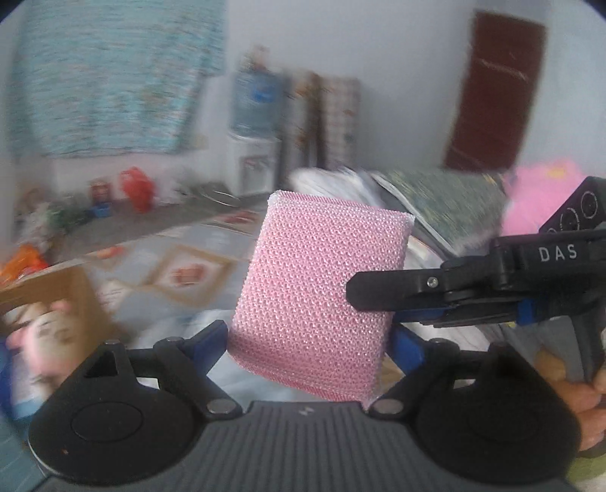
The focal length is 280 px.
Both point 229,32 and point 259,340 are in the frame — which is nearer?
point 259,340

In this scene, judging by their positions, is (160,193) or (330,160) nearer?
(160,193)

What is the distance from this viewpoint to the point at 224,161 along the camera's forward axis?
5.631ft

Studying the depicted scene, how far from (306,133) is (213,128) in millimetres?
587

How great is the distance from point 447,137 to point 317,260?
2.923 metres

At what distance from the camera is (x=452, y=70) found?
75.65 inches

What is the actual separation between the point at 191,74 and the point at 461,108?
2364 mm

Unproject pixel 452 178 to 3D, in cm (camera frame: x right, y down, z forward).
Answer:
(42.1, -22.9, 71.6)

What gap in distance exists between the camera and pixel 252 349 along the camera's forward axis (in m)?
0.134

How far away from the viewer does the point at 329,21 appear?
133.2 cm

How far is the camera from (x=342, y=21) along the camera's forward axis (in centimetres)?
135.4

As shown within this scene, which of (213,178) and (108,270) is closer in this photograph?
(108,270)

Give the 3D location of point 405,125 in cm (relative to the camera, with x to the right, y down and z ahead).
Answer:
(82.3, -111.0, 207.4)

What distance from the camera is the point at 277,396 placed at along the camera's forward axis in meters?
0.228

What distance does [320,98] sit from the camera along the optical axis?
1.577 meters

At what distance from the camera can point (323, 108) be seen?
1.619m

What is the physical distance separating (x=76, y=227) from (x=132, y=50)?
105.9cm

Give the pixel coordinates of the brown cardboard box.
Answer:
[49,288]
